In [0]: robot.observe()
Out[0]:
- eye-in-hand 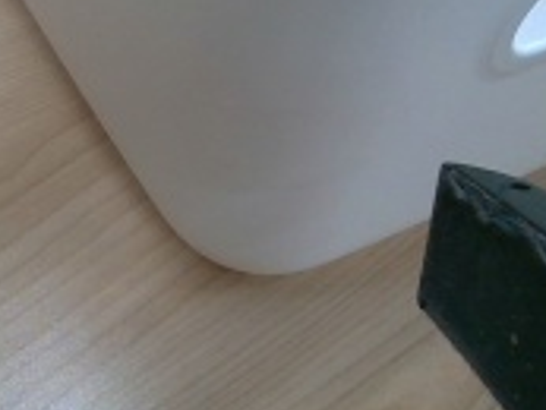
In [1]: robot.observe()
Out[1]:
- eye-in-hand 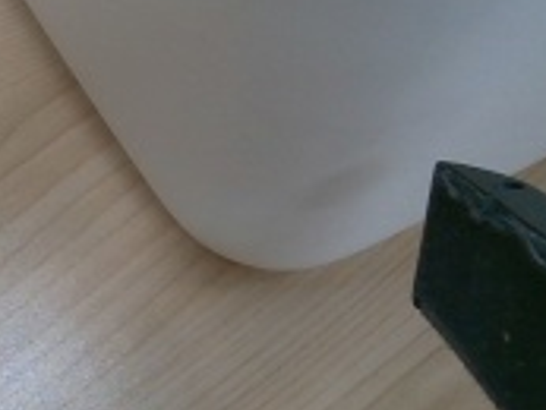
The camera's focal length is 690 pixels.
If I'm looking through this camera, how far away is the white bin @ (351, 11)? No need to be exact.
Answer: approx. 100 millimetres
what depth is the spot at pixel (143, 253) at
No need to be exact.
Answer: approx. 171 millimetres
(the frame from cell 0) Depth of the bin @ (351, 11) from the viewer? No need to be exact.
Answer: approx. 113 millimetres
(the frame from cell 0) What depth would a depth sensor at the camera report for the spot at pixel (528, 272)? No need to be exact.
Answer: approx. 90 millimetres
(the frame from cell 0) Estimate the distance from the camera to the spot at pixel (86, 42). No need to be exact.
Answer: approx. 187 millimetres
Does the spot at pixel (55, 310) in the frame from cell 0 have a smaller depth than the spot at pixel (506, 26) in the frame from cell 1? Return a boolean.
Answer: false
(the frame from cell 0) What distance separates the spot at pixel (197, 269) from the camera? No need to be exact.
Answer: approx. 197 millimetres
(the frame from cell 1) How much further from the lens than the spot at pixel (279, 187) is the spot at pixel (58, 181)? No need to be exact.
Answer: approx. 38 millimetres
